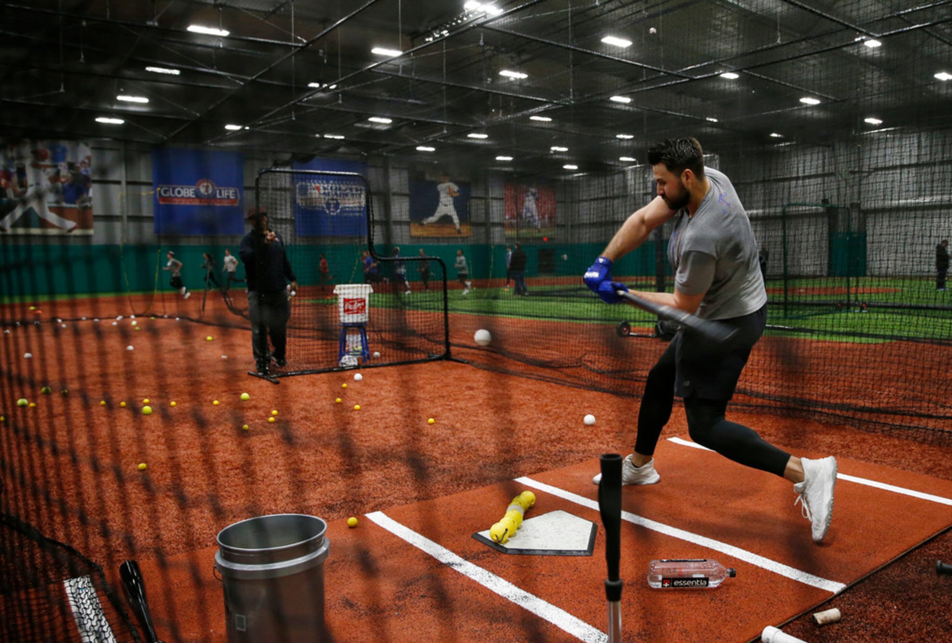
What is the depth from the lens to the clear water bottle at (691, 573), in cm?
263.3
